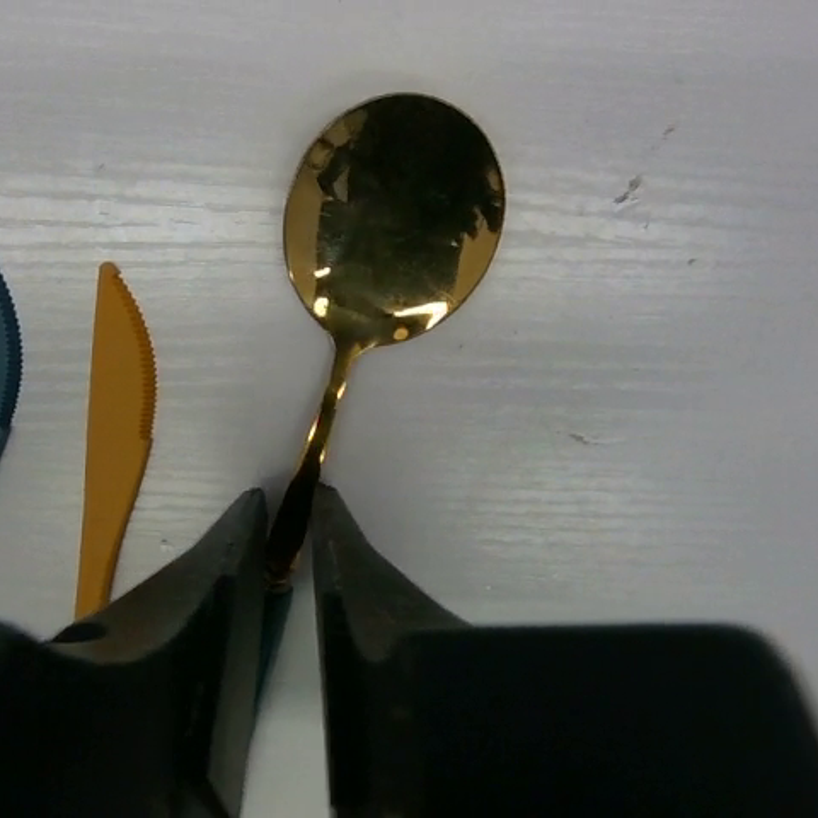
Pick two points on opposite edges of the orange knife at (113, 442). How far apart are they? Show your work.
Physical size ≈ 1.5 cm
Edges: (85, 440), (151, 445)
Size in the image = √((151 - 85)² + (445 - 440)²) = 66 px
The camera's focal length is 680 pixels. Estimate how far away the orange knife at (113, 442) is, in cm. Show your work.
Depth = focal length × physical size / size in the image = 680 × 1.5 / 66 = 15.5 cm
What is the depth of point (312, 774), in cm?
17.0
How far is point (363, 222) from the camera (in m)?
0.128
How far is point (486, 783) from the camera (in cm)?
2.9
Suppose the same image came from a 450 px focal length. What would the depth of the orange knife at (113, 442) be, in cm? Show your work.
Depth = focal length × physical size / size in the image = 450 × 1.5 / 66 = 10.2 cm
